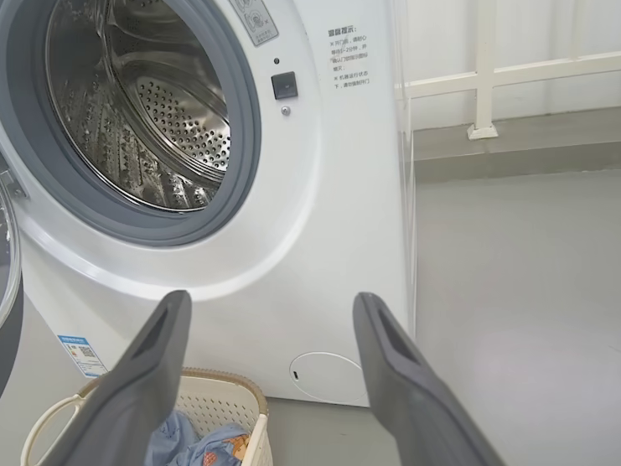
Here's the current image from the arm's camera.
Q1. Looking at this photo, what's the depth of the point at 114,270?
A1. 54.3 cm

Q2. Between the point at 538,169 and the point at 387,87, which is at greater depth?
A2. the point at 538,169

Q3. Range to the point at 555,323?
A3. 68.1 cm

Q4. Which sits closer to the camera, the point at 48,344 or the point at 464,71, in this frame?
A4. the point at 48,344

Q5. How much distance separates the camera from the point at 51,70?
A5. 48.9 cm

